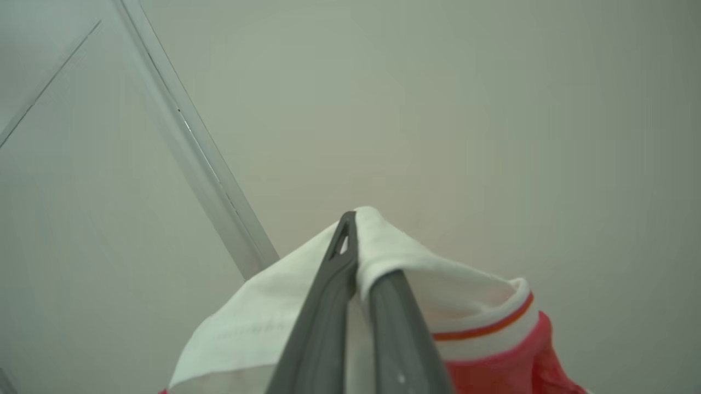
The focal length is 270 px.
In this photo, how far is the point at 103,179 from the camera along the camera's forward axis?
0.527 metres

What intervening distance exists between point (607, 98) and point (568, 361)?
34.9cm

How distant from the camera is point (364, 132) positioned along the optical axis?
0.394m

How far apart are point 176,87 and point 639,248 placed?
2.350 ft

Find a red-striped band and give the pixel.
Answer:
(483,330)

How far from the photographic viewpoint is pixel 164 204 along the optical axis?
49.9 cm

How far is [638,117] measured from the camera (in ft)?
0.993

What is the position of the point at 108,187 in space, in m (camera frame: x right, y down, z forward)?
(-0.481, -0.017, 0.528)

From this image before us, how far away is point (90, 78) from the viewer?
494 mm

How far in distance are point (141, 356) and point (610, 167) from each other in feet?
3.003

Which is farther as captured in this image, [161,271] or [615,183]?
[161,271]

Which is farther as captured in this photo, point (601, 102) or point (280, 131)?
point (280, 131)

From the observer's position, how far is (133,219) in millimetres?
525

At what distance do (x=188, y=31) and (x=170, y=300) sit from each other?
50.0cm

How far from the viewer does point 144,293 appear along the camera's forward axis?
0.548 metres

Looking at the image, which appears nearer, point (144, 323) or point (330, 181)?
point (330, 181)

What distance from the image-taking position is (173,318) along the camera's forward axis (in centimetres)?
53.8

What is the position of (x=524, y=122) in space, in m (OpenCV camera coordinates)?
(0.221, -0.093, 0.336)
